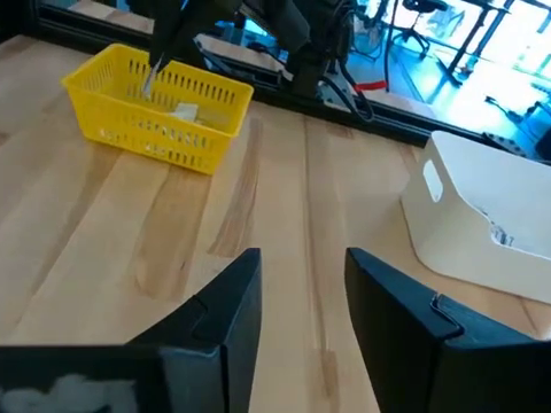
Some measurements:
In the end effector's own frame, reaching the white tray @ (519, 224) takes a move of 278 mm right, 122 mm down and 314 mm forward.
